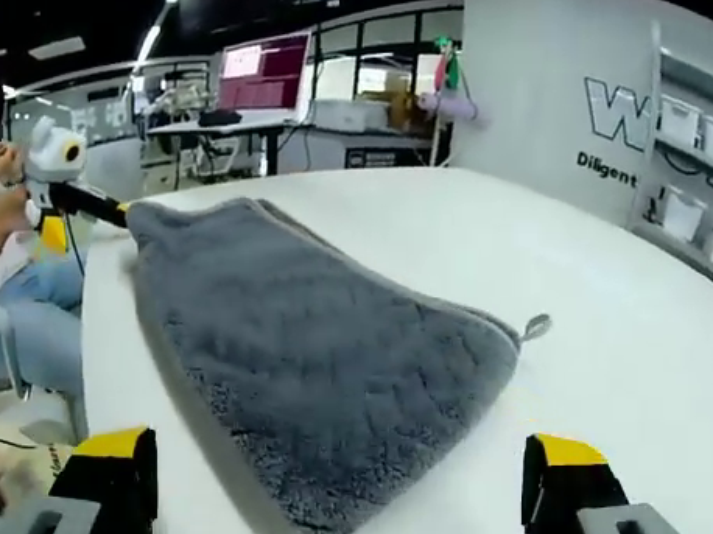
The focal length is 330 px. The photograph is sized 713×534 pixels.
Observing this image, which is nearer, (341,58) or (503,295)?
(503,295)

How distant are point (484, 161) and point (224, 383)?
2.830 m

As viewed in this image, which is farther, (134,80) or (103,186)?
(134,80)

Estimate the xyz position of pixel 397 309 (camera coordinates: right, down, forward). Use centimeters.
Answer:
(2.7, 2.7, 20.9)

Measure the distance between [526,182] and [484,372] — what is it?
8.894 ft

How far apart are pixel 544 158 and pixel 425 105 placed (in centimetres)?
105.2

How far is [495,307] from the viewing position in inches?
11.69

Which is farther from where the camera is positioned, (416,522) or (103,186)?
(103,186)

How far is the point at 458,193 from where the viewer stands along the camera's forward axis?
738 millimetres

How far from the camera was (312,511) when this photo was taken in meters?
0.088

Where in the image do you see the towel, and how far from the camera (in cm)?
(315, 351), 17.2 cm

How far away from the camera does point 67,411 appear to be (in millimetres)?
430

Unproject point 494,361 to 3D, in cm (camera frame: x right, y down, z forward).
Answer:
(7.8, 5.2, 16.8)

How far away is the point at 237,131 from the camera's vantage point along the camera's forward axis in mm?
641

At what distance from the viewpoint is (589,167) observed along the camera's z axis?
2.011 metres

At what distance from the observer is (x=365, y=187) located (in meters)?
0.673

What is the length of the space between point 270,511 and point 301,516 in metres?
0.045

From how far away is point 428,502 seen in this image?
5.03 inches
